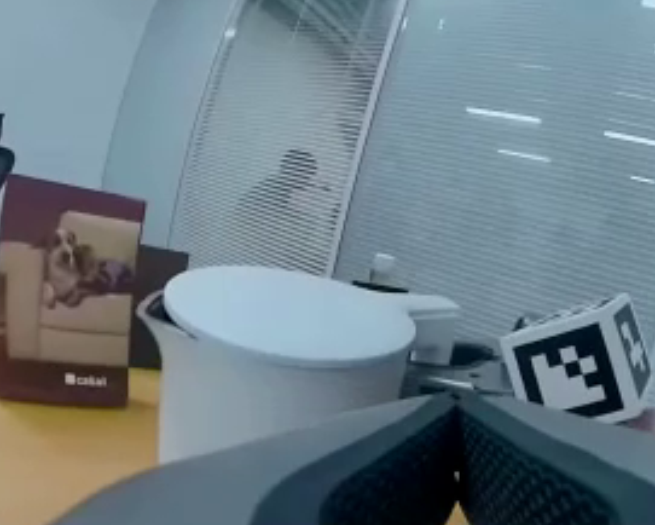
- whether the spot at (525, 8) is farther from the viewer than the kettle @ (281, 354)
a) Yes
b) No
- a
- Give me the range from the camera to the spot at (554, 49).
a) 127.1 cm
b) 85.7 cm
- b
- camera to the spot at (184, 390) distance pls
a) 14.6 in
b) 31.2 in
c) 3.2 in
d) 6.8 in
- d
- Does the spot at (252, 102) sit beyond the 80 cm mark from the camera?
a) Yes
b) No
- a
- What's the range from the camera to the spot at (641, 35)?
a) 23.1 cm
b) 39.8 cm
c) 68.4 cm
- c
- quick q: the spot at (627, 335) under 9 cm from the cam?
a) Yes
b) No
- b
